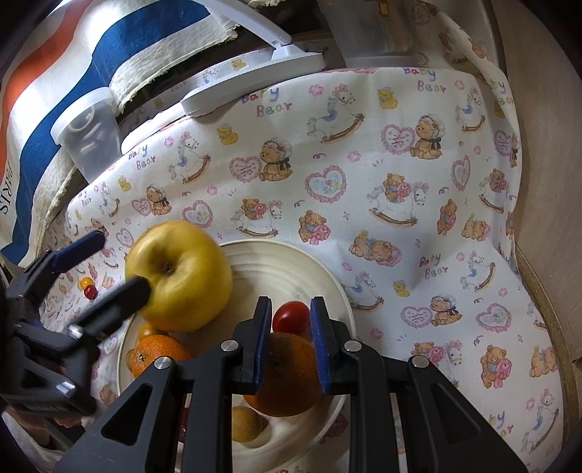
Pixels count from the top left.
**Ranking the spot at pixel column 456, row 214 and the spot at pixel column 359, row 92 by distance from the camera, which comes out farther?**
The spot at pixel column 456, row 214.

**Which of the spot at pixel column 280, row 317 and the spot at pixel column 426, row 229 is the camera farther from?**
The spot at pixel column 426, row 229.

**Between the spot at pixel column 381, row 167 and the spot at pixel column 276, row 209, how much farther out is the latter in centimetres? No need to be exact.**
Approximately 4 centimetres.

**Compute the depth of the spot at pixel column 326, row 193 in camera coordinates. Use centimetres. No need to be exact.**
Approximately 19 centimetres.

